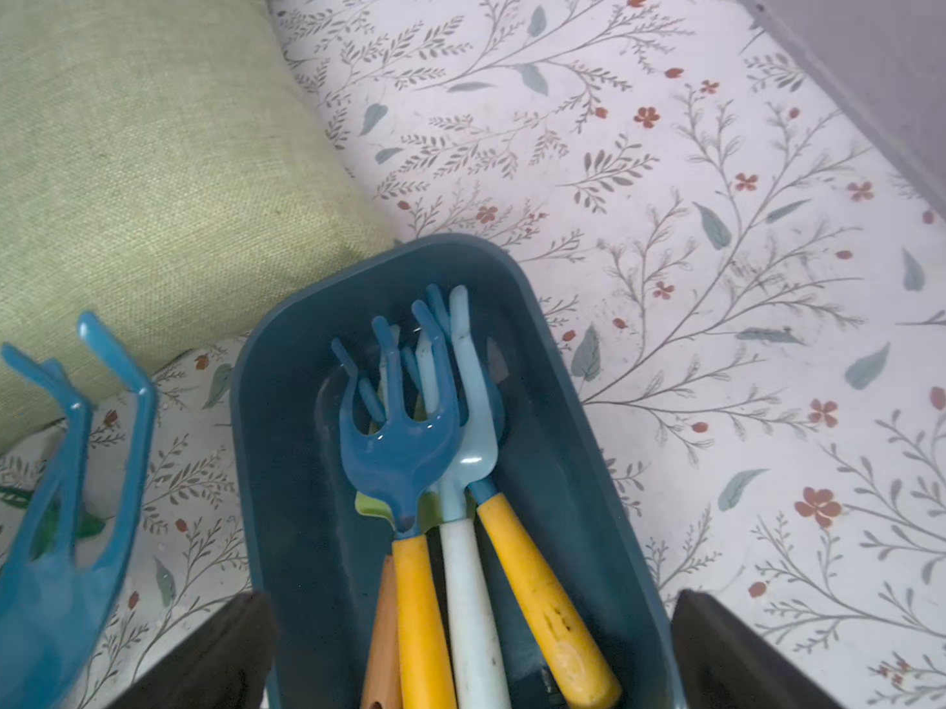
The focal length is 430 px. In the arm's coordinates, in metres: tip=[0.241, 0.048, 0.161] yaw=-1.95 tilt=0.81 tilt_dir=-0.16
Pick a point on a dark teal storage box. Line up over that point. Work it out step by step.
Dark teal storage box: at (272, 506)
Going straight down, the gripper lands at: (530, 571)
Offset right in the picture ≈ -0.128 m
Offset up in the picture ≈ 0.027 m
Picture right, in the arm's axes = (cos(yaw), sin(yaw)) = (cos(-1.95), sin(-1.95)) = (-0.370, -0.929)
Picture up, in the arm's axes = (-sin(yaw), cos(yaw)) = (0.929, -0.370)
Move = offset right × picture right + offset up × picture up = -0.128 × (-0.370, -0.929) + 0.027 × (0.929, -0.370) = (0.072, 0.109) m
New position = tip + move = (0.241, 0.048) + (0.072, 0.109) = (0.313, 0.157) m
Distance to move = √(0.072² + 0.109²) = 0.131 m
Lined up before moving (within 0.02 m)? 0.131 ≥ 0.02, so no
